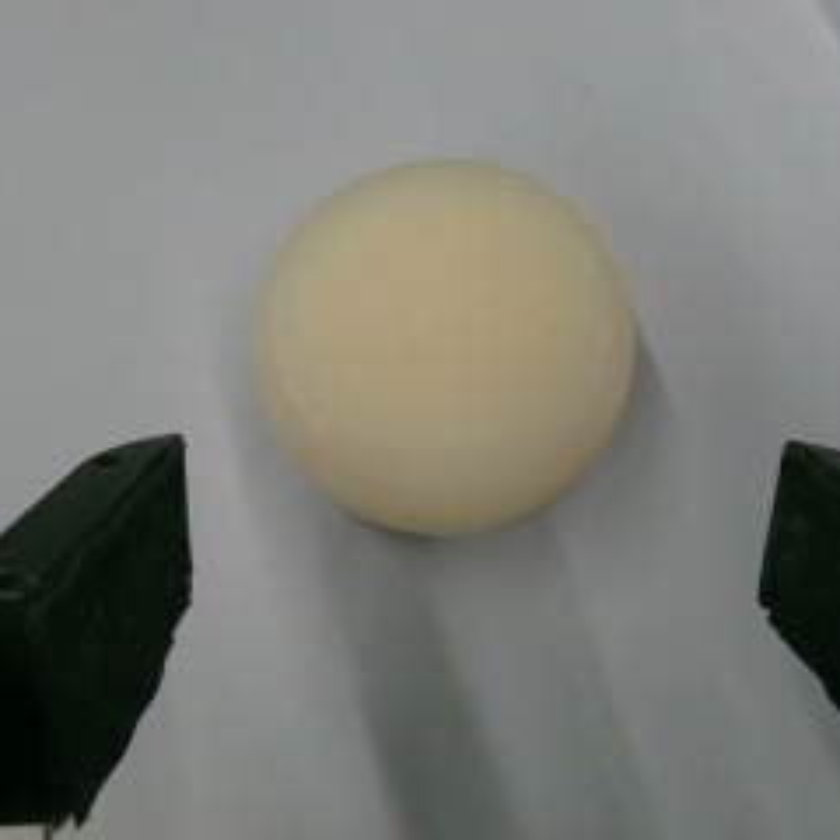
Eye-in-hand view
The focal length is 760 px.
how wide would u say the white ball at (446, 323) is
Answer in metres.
Around 0.06 metres, I'd say.
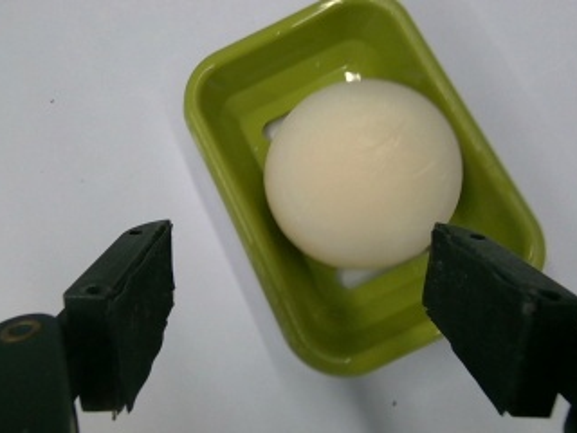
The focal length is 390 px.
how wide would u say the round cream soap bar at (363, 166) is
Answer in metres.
Around 0.06 metres, I'd say.
